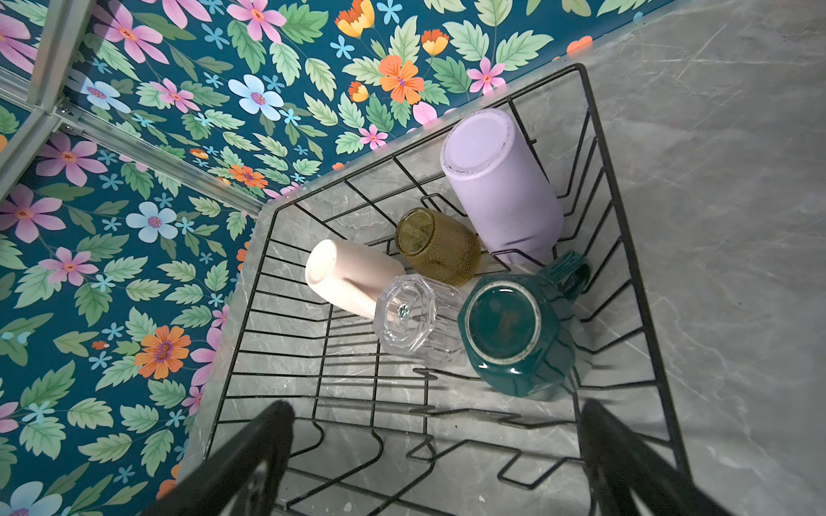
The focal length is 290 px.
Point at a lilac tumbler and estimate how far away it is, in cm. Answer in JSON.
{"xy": [491, 169], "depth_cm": 20.0}
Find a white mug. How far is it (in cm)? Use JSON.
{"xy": [348, 273], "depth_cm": 31.0}
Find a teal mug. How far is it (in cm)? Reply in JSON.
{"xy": [517, 319], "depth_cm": 17.0}
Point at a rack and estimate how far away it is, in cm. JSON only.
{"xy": [411, 441], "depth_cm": 32.7}
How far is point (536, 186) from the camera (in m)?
0.230
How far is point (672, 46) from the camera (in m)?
0.319
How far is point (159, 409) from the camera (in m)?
0.622
